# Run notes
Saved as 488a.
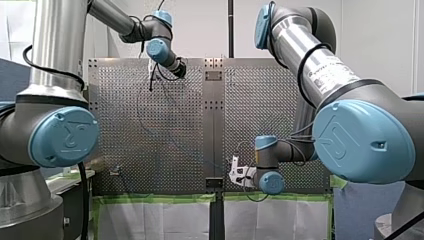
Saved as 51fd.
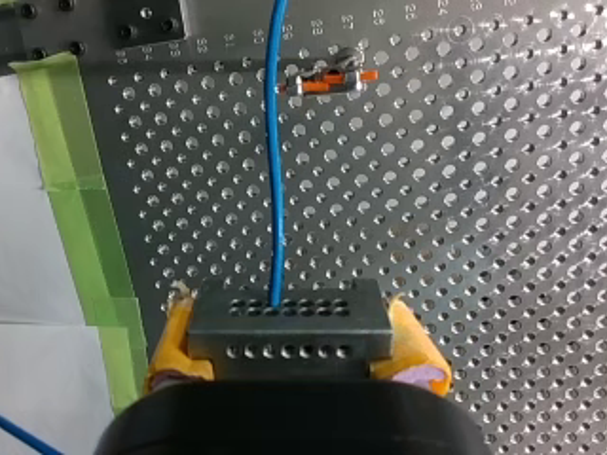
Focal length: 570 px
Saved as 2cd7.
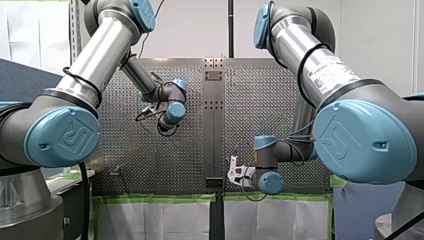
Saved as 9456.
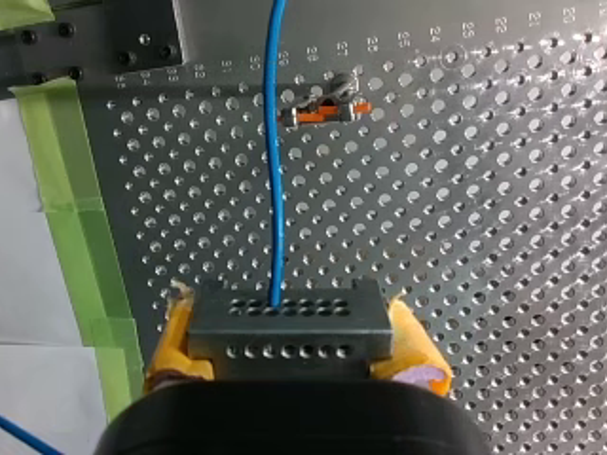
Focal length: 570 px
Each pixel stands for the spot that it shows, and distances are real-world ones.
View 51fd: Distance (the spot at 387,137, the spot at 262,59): 10 cm
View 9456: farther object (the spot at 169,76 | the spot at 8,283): the spot at 8,283
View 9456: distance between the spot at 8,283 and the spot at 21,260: 3 cm
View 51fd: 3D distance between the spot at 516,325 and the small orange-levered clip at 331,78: 28 cm
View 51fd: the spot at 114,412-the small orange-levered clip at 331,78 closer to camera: the small orange-levered clip at 331,78
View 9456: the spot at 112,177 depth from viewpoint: 43 cm
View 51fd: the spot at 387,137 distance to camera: 40 cm
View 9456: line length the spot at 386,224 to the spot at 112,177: 21 cm
